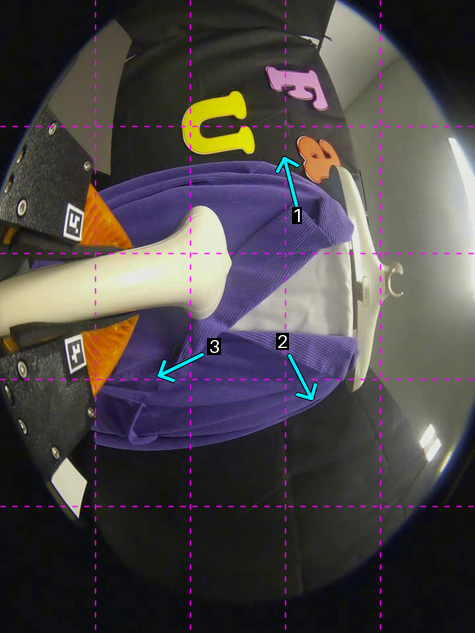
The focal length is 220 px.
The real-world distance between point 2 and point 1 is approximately 85.1 cm.
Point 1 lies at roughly 67.8 cm from the camera.
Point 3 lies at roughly 22.0 cm from the camera.
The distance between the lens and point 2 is 26.2 cm.
